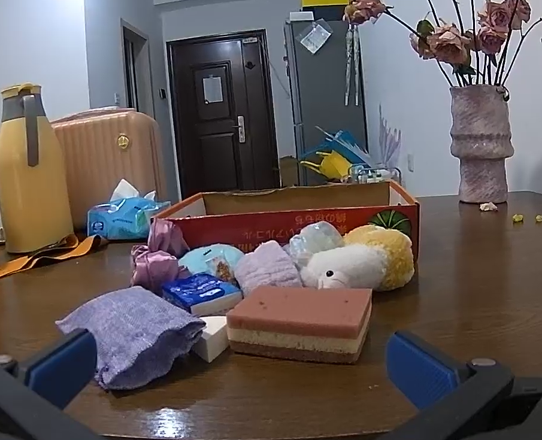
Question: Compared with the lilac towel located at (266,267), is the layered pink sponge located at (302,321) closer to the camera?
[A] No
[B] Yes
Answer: B

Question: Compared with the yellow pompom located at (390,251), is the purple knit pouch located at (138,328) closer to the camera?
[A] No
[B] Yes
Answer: B

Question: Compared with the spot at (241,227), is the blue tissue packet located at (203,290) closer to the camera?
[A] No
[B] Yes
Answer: B

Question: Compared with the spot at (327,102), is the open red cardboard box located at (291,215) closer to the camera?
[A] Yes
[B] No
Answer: A

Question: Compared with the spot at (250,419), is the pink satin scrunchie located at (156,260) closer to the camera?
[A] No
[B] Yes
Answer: A

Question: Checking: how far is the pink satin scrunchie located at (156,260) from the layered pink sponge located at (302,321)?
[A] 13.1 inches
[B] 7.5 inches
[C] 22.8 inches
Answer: B

